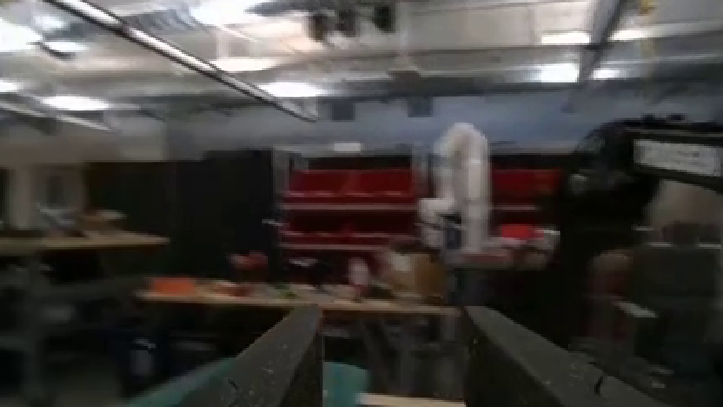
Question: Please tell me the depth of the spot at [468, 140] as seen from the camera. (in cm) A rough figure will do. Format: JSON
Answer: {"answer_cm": 275}

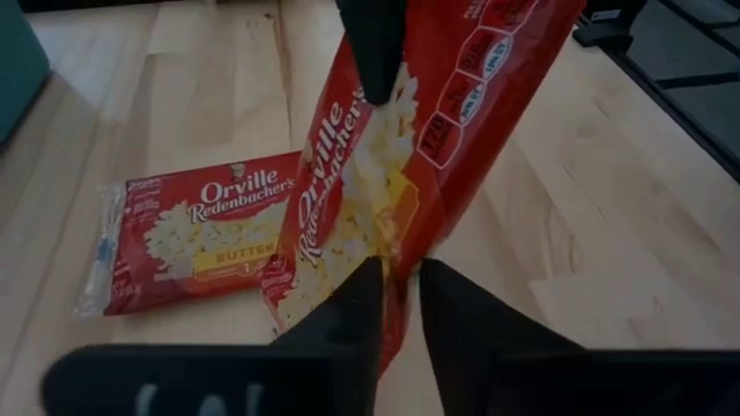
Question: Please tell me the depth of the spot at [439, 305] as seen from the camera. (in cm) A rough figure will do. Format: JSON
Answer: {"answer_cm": 8}

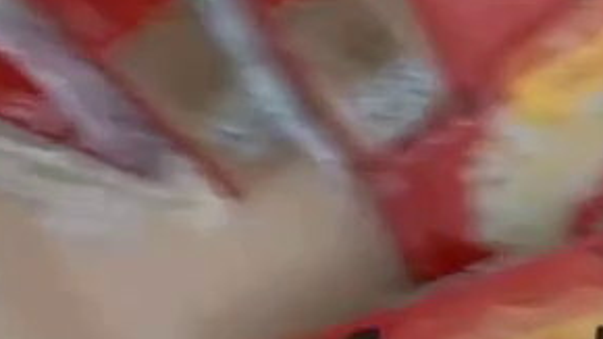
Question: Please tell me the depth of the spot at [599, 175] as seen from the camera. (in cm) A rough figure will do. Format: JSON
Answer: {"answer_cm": 19}

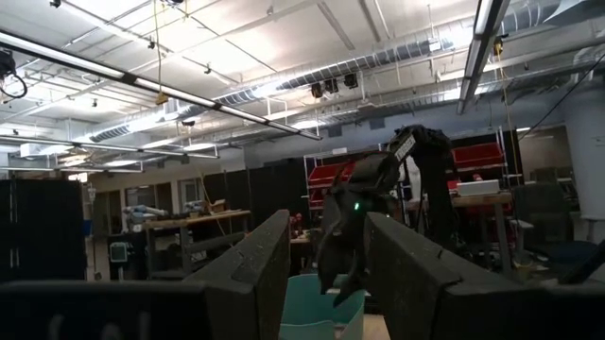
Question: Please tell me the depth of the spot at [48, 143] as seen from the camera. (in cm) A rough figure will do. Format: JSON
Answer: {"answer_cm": 486}

